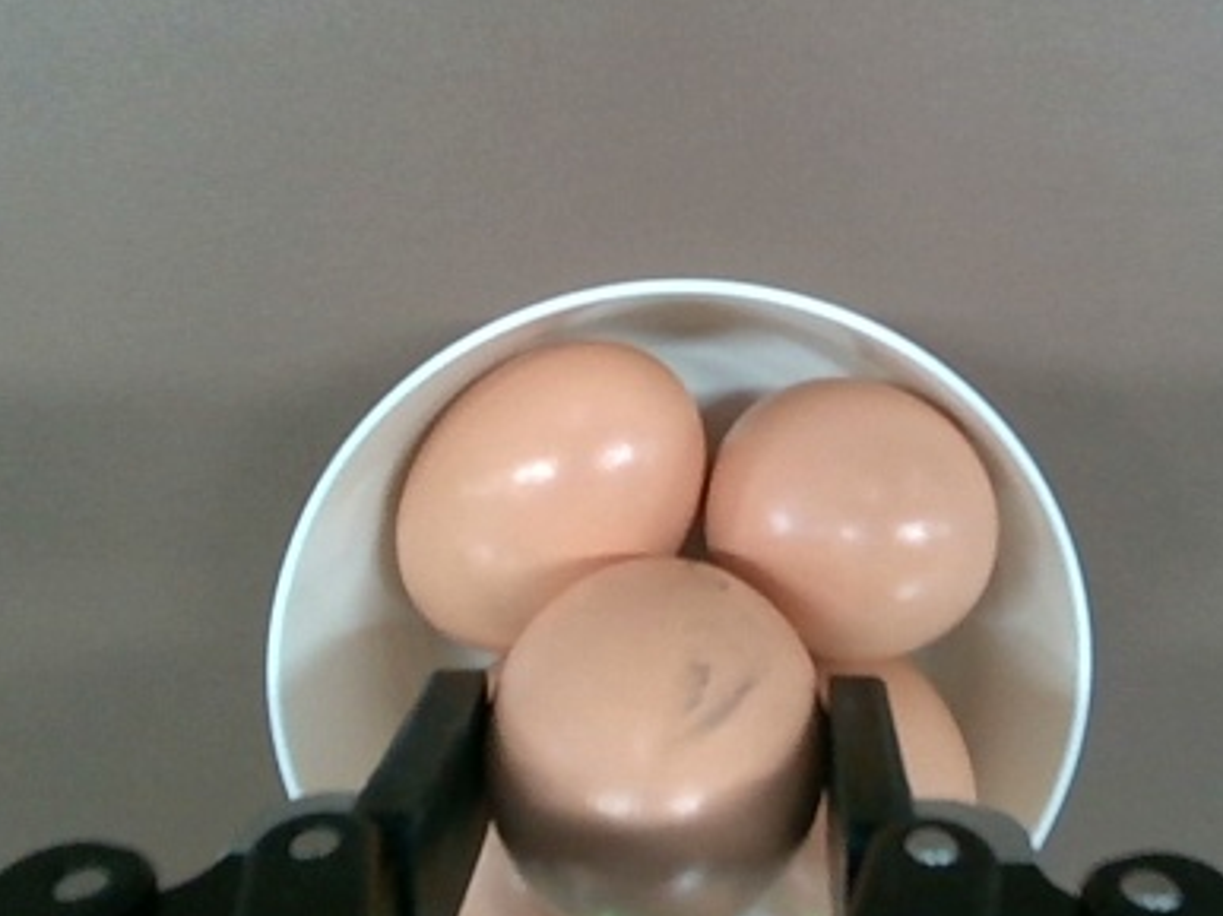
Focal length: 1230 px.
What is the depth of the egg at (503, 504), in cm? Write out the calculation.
Physical size ≈ 4.9 cm
Opposite edges: (401, 562), (692, 400)
Size in pixels = √((692 − 401)² + (562 − 400)²) = 333 px
Distance = focal length × physical size ÷ size in pixels = 1230 × 4.9 ÷ 333 = 18.1 cm
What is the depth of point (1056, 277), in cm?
21.7
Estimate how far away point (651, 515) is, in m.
0.179
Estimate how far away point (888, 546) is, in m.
0.171
